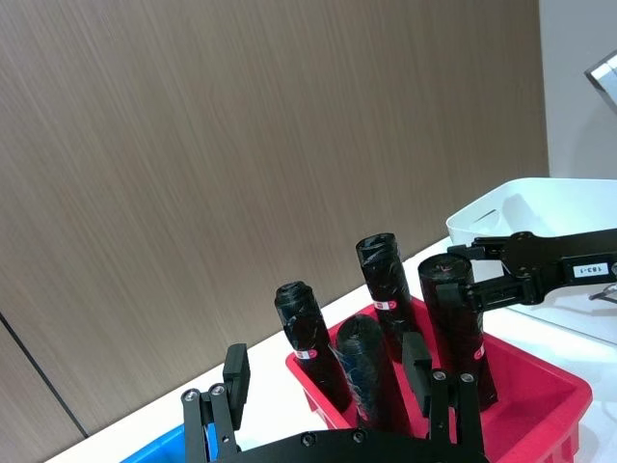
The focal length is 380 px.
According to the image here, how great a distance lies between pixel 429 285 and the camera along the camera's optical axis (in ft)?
1.112

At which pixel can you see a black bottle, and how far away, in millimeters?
(365, 371), 289 millimeters

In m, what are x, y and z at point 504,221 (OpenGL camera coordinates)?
(0.312, 0.008, -0.606)

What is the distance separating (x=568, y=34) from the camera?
0.715 meters

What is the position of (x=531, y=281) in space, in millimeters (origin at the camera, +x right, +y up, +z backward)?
(165, -41, -280)

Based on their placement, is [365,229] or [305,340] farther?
[365,229]

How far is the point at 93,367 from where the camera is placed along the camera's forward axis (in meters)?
0.507

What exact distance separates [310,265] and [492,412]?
334 millimetres

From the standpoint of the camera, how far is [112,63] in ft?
1.491

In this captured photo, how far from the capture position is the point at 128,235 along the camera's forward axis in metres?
0.497

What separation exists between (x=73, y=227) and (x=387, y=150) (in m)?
0.480

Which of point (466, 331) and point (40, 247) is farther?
point (40, 247)

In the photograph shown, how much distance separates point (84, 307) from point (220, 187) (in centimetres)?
23.6

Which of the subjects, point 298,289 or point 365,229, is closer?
point 298,289

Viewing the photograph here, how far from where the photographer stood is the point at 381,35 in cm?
60.2

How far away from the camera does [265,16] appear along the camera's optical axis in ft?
1.707

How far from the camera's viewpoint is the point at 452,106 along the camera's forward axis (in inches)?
27.27

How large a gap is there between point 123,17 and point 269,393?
0.504 m
